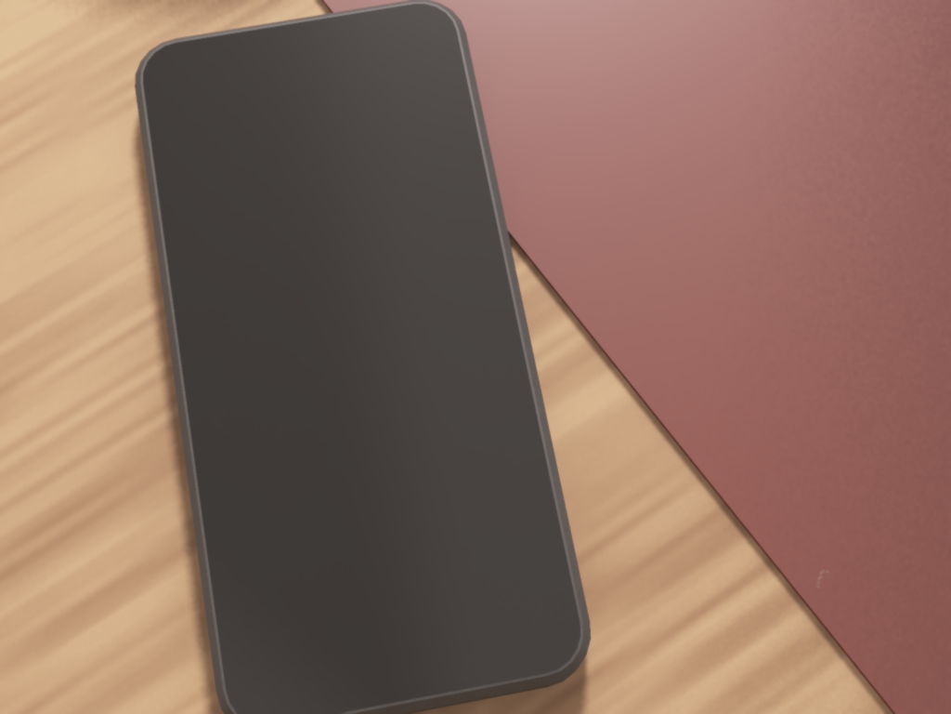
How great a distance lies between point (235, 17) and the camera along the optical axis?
32.3 centimetres

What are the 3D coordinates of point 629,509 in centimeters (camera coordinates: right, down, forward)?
(3.0, 2.9, 29.1)

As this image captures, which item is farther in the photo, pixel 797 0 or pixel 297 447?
pixel 797 0

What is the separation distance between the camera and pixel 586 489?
29.2cm

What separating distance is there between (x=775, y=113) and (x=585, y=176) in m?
0.043

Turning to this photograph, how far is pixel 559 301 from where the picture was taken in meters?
0.304

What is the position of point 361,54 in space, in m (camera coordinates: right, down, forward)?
(-0.023, -0.062, 0.310)

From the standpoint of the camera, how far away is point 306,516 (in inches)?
11.05

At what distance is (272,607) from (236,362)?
0.048m

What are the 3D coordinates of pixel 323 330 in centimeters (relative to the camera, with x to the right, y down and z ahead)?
(-2.9, -0.5, 29.2)

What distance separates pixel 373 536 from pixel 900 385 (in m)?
0.108

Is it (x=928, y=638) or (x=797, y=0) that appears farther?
(x=797, y=0)

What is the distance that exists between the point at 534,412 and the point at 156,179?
0.089 metres

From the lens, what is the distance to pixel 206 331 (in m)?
0.291

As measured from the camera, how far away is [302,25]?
31.2 centimetres

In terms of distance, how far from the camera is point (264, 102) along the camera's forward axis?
0.306 meters

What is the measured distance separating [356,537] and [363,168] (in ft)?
0.246

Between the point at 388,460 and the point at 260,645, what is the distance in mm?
41

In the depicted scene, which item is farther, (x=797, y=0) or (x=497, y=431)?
(x=797, y=0)

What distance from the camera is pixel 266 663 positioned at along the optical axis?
27.2 cm

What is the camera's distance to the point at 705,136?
12.35 inches
